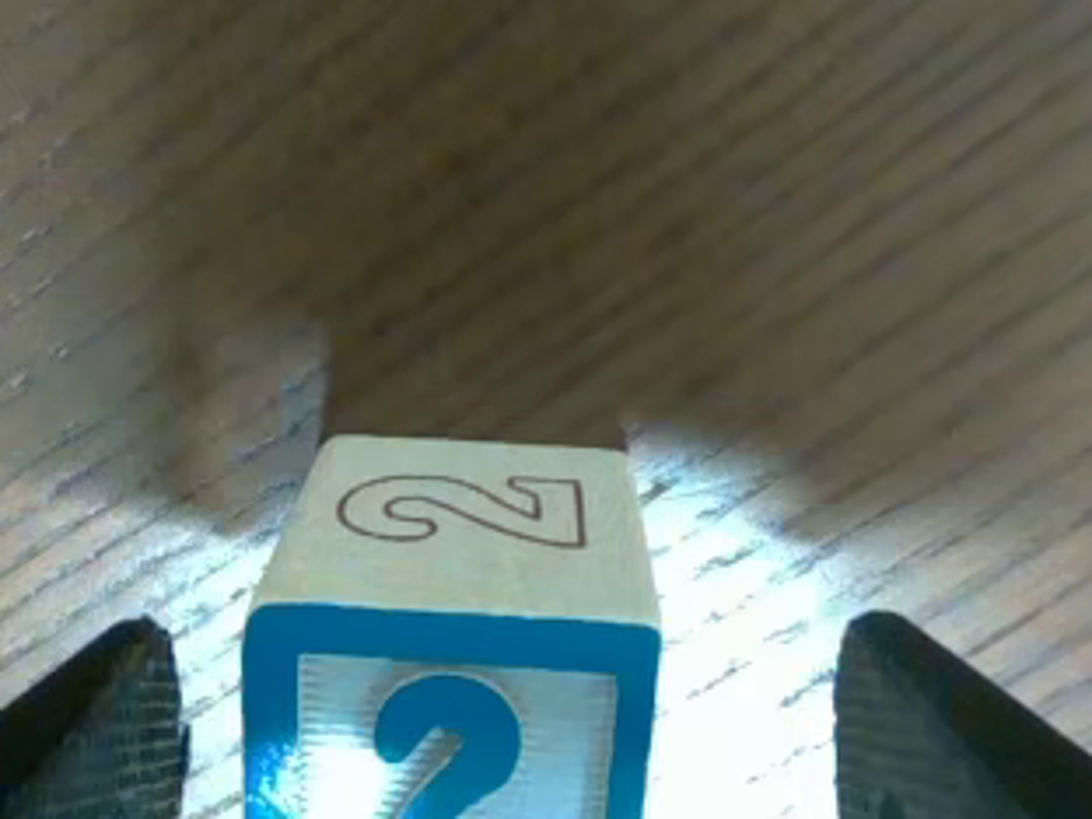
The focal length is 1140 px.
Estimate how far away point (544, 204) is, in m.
0.102
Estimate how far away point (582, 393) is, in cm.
10.6
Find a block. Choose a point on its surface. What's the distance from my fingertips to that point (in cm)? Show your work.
Where the fingertips would meet: at (491, 706), depth ≈ 9.5 cm
Block: at (453, 621), depth ≈ 7.7 cm
Ahead = object depth - fingertip depth = 7.7 - 9.5 = -1.8 cm
Right of the fingertips ≈ -0.3 cm
Down from the fingertips ≈ -1.2 cm
Distance = sqrt(ahead^2 + right^2 + down^2) = sqrt((-1.8)^2 + (-0.3)^2 + (-1.2)^2) = 2.2 cm
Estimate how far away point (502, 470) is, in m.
0.099
